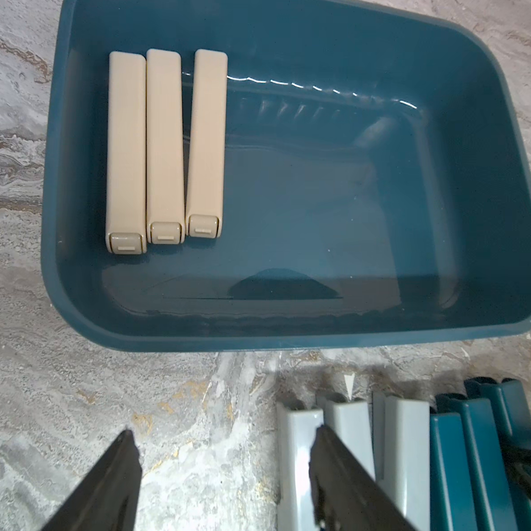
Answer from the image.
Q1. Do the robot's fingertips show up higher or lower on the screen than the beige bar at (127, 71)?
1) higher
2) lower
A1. 2) lower

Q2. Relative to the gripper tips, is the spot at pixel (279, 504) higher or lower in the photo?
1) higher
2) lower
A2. 2) lower

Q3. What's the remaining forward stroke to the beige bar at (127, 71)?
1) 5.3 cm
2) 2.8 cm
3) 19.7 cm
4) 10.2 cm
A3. 3) 19.7 cm

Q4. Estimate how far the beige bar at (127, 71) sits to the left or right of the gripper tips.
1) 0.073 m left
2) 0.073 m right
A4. 1) 0.073 m left

